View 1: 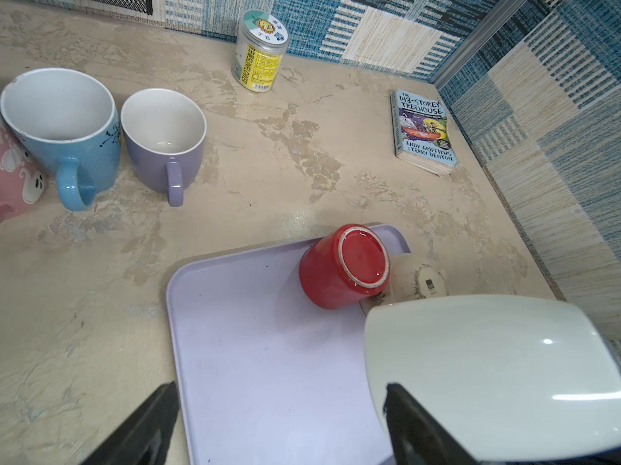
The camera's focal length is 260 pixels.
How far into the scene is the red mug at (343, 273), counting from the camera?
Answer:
Depth: 29.4 cm.
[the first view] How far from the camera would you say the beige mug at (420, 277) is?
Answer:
Depth: 33.7 cm.
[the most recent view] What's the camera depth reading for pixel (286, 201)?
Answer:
40.5 cm.
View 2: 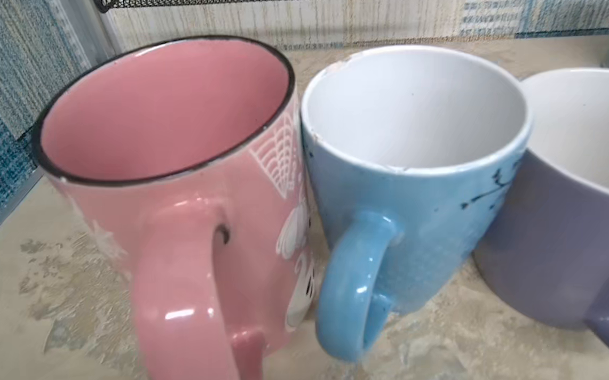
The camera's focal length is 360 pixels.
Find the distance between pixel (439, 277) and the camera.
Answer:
It's about 14.8 cm away.
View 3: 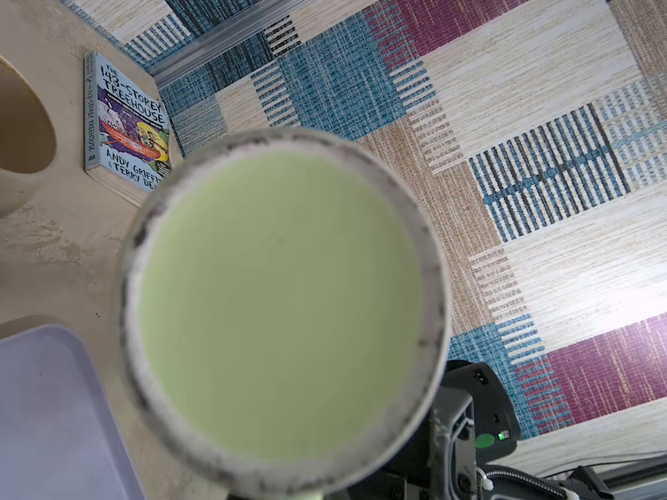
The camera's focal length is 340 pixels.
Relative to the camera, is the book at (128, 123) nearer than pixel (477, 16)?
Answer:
Yes.
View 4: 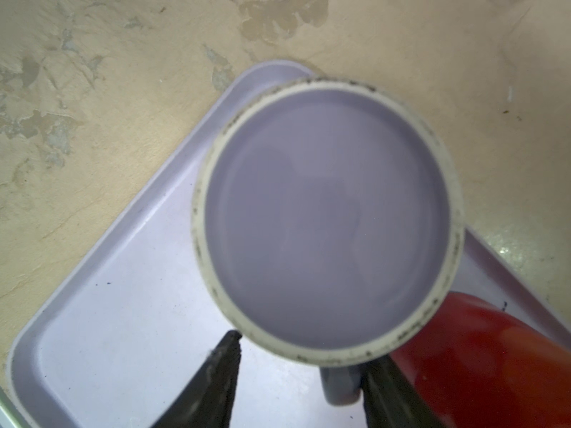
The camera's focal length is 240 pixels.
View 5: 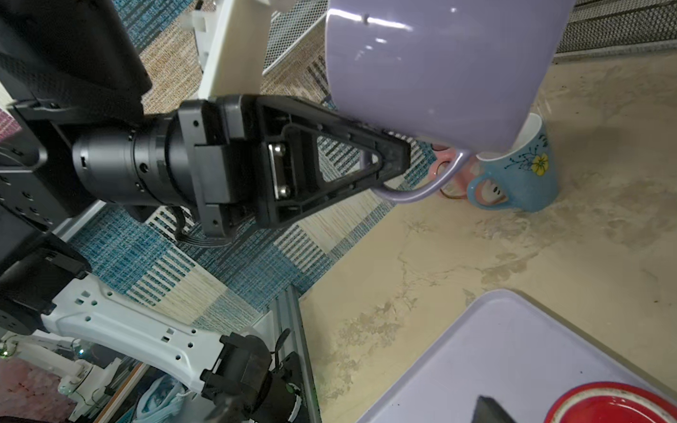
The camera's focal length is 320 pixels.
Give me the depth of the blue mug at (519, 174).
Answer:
Maybe 38.6 cm.
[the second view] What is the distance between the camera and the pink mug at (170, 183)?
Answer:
Looks like 9.1 cm.
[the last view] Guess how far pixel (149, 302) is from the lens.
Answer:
That's 71.8 cm.
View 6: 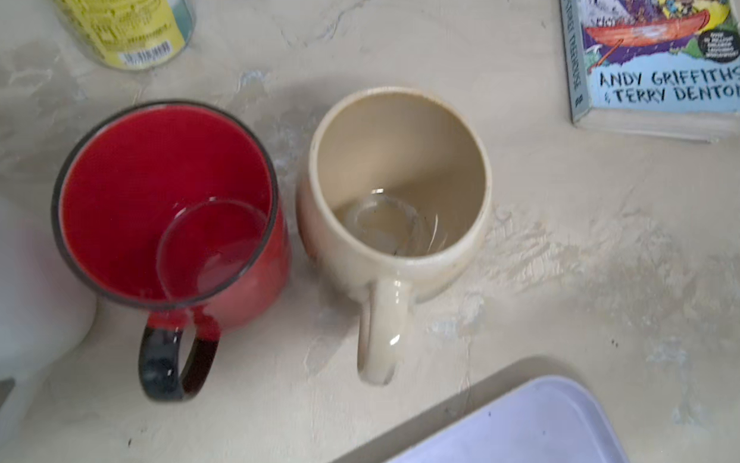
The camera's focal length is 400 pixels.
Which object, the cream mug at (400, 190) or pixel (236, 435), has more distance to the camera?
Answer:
The cream mug at (400, 190) is deeper.
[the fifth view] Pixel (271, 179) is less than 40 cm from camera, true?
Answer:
Yes.
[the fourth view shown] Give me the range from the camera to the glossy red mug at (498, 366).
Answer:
Looks like 7.3 cm.
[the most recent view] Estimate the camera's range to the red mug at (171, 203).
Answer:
Somewhere near 24.0 cm.
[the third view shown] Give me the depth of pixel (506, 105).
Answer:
65.3 cm from the camera.
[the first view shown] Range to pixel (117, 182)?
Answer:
It's about 30.0 cm away.
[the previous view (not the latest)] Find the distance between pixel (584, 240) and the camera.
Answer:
About 35.0 cm.
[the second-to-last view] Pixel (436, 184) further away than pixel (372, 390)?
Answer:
No.
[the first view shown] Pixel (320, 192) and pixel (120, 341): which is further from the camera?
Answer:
Pixel (320, 192) is deeper.
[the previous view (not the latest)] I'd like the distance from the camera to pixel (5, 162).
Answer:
Estimated at 21.5 cm.
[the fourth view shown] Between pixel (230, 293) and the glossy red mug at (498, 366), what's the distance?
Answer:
Approximately 8.7 cm.
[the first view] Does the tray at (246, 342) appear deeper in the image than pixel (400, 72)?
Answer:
No.
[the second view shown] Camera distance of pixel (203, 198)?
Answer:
Roughly 9.6 cm from the viewpoint.
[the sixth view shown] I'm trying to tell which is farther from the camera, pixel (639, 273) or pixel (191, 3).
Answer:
That would be pixel (191, 3).
